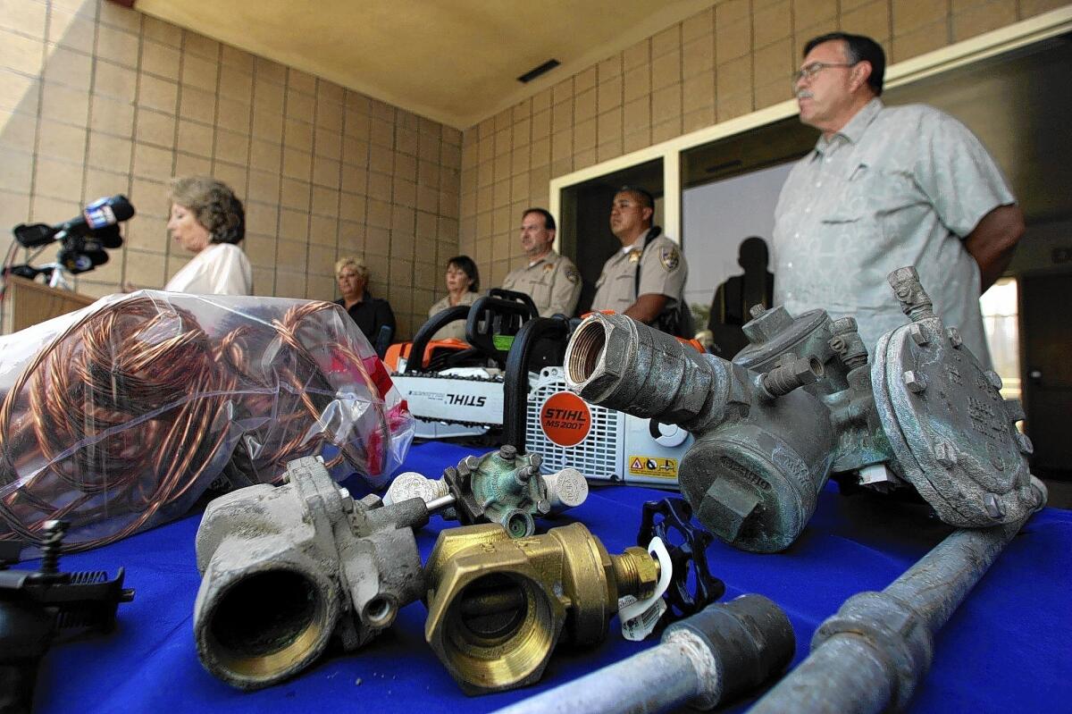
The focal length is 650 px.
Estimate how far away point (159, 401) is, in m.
0.554
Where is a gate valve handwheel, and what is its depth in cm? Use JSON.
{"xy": [682, 556], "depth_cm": 38.4}
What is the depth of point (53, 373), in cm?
51.7
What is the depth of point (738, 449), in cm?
47.1
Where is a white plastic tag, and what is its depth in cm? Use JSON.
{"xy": [648, 606], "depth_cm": 37.1}
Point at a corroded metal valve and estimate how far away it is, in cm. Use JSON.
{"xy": [816, 416], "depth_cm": 52.0}
